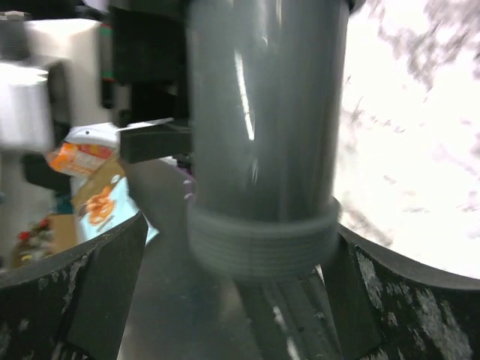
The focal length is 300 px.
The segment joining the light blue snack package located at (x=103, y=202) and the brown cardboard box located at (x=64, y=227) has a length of 137.7cm.
